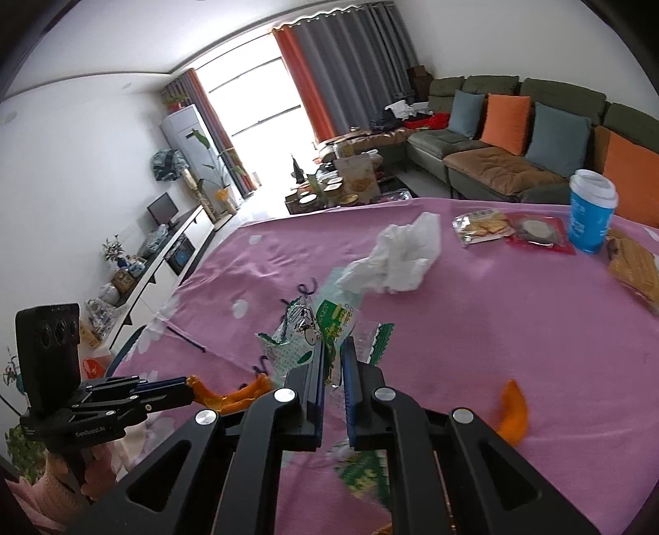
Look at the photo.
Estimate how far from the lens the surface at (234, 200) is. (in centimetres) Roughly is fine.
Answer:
301 cm or so.
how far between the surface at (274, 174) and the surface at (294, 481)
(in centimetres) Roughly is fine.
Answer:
Close to 393 cm.
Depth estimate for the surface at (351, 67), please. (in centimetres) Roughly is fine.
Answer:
About 235 cm.
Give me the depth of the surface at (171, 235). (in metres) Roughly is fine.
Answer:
I'd estimate 2.04 m.
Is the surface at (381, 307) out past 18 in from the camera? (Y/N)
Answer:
N
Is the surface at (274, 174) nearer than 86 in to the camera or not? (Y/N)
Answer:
N
